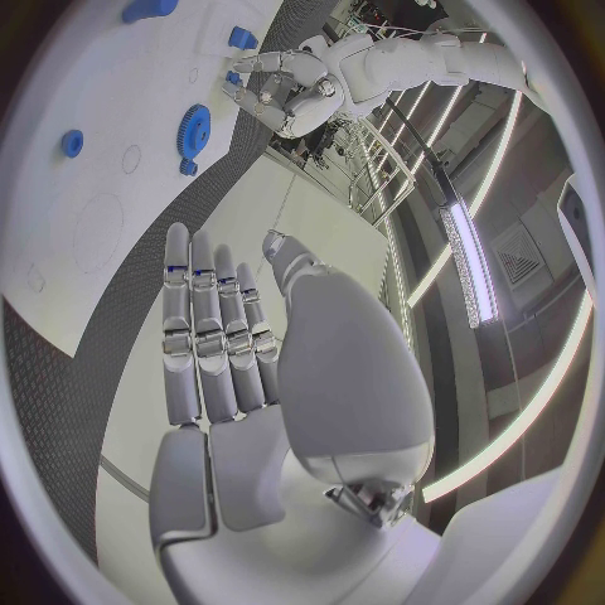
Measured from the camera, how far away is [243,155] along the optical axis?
0.385 meters

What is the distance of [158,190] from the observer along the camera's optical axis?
0.147 meters

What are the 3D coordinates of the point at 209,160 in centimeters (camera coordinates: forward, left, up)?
(23.4, 15.1, 19.6)

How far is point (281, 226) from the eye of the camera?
1.109 m

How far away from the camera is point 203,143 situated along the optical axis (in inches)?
6.42

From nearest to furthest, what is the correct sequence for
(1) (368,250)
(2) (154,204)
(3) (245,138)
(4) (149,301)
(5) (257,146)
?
(2) (154,204) < (4) (149,301) < (3) (245,138) < (5) (257,146) < (1) (368,250)

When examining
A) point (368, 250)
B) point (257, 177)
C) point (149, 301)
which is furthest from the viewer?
point (368, 250)

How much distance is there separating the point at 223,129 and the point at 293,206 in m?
0.956

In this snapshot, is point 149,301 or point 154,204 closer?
point 154,204

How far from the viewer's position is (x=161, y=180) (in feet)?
0.478

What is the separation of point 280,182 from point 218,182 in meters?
0.869

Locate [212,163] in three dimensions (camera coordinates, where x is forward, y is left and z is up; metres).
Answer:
(0.249, 0.155, 0.203)

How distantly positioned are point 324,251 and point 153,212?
3.845ft

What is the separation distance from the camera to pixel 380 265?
1.433m

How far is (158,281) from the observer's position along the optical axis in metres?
0.238

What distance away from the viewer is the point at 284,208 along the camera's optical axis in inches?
43.37

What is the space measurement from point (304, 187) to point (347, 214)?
38.6 centimetres

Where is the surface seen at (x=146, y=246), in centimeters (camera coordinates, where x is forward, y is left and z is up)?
(17.1, 20.2, 5.9)

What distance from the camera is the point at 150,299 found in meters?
0.228

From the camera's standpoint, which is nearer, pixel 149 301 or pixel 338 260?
pixel 149 301

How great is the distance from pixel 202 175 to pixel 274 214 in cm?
88.6

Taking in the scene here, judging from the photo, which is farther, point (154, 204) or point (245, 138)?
point (245, 138)

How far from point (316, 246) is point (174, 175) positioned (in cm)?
110.9
